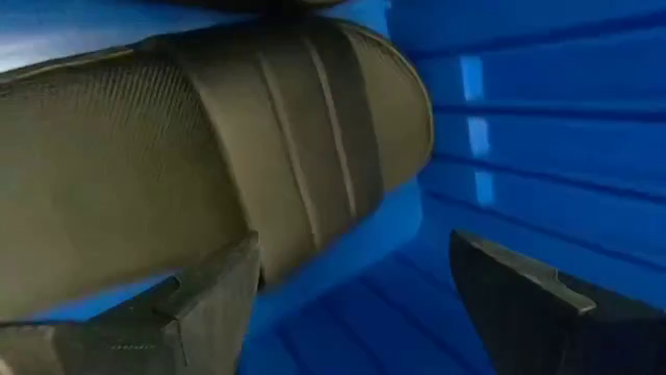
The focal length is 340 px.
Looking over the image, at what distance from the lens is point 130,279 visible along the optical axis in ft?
0.522

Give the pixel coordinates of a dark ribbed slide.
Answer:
[188,156]

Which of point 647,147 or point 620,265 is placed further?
point 620,265

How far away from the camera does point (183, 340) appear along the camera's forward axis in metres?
0.058

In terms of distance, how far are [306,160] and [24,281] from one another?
0.422ft

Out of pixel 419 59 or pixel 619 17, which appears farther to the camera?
pixel 419 59

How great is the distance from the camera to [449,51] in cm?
18.0

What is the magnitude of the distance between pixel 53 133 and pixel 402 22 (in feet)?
0.598

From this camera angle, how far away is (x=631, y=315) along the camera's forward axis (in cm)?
6.0

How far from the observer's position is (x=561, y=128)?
14.6 centimetres

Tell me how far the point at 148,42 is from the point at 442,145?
0.548ft

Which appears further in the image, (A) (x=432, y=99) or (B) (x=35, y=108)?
(A) (x=432, y=99)

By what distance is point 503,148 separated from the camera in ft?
0.575

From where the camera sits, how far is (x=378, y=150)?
185 mm

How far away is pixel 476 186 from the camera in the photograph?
0.660 feet

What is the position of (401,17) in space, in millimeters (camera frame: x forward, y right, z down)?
(198, 41, -100)

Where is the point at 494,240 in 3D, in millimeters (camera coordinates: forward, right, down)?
(203, 98, 31)
